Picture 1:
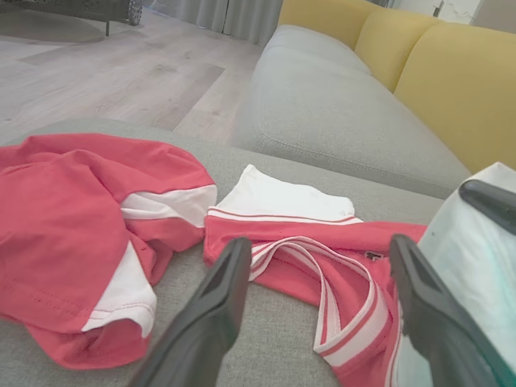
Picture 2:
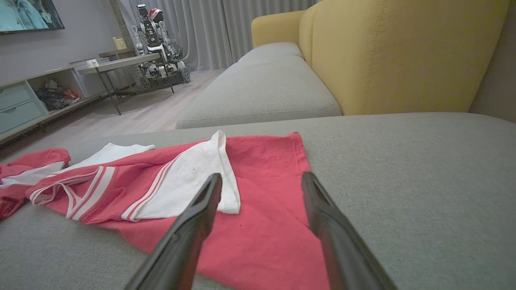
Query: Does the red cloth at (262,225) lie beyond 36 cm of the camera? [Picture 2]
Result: No.
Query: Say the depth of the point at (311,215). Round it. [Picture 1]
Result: 36 cm.
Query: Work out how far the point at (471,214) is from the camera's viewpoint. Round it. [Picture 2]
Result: 19 cm.
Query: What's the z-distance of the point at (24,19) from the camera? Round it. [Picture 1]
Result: 204 cm.
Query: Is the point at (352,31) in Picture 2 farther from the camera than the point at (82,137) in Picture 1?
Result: Yes.
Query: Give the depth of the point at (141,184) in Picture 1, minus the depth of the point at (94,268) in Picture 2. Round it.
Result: 9 cm.
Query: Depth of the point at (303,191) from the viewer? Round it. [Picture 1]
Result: 40 cm.
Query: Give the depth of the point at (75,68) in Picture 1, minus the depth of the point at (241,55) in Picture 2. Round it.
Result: -163 cm.
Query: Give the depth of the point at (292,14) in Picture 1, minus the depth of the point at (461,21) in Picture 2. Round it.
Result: 204 cm.
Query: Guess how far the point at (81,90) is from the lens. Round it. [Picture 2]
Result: 200 cm.
